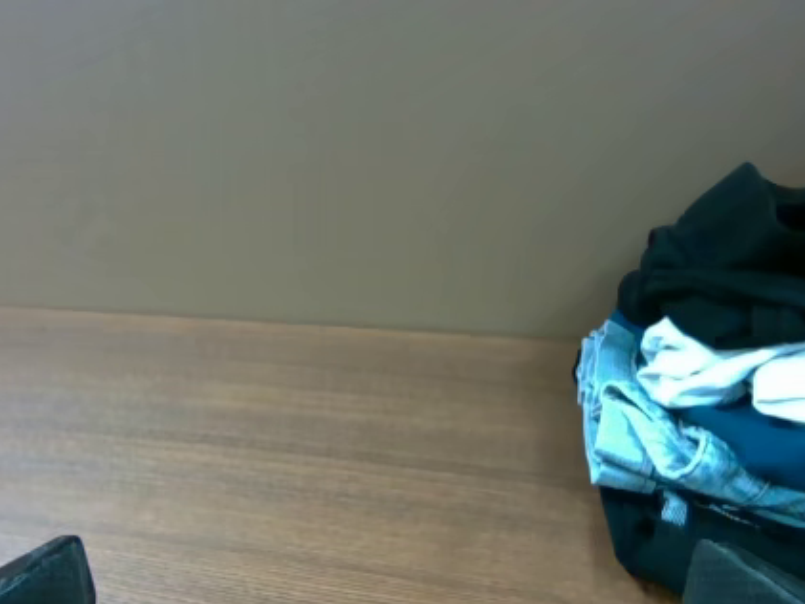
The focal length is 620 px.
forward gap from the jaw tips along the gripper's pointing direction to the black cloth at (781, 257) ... 272 millimetres
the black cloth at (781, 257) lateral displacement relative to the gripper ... right: 215 millimetres
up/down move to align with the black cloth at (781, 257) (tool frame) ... down: 31 millimetres
